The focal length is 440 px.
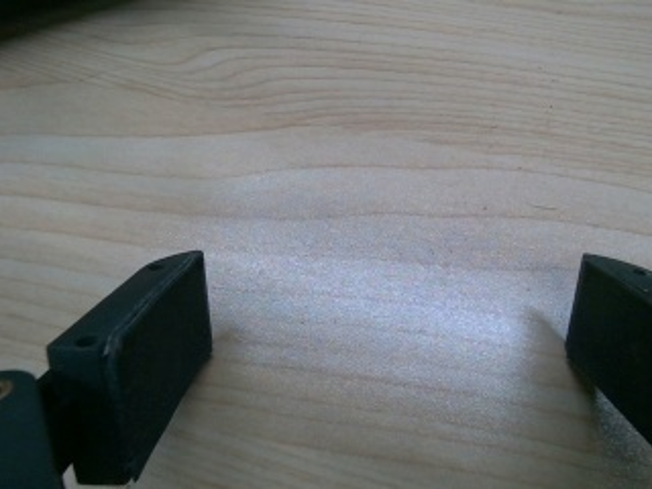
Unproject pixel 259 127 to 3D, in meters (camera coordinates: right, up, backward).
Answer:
(-0.020, 0.035, -0.134)

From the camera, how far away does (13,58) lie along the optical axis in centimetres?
15.2

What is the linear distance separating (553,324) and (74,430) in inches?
3.84

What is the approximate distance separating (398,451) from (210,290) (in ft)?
0.188

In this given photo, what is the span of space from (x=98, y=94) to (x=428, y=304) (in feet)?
0.393

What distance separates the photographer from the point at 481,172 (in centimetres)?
12.3

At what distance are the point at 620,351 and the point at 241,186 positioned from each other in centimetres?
9.6

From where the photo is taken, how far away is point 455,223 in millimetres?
116

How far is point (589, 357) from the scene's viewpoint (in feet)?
0.266

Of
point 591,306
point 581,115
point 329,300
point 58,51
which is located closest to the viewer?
point 591,306

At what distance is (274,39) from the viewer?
152mm

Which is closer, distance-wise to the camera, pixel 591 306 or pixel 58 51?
pixel 591 306

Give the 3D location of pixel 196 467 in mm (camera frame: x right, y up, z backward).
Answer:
(-27, -46, -92)

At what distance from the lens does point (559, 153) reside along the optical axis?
0.411 ft

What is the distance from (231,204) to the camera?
0.399 ft

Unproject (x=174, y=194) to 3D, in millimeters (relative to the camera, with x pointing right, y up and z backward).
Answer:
(-41, 14, -124)

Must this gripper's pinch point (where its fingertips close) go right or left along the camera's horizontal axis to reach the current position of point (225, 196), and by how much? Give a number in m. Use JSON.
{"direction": "left", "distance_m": 0.042}

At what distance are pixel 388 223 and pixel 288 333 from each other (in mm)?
39

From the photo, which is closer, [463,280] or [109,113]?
[463,280]

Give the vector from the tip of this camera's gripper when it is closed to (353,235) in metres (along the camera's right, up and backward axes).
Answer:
(-0.008, 0.011, -0.004)

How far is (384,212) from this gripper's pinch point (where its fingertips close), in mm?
18

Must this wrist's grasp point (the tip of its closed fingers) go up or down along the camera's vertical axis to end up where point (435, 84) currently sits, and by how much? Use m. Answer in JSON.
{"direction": "up", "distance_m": 0.060}

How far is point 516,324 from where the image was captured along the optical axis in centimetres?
10.3

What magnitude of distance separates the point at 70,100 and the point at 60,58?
0.021 m

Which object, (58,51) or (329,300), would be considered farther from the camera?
(58,51)

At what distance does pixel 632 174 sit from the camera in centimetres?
12.1

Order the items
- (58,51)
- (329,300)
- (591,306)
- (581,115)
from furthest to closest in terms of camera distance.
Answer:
(58,51), (581,115), (329,300), (591,306)
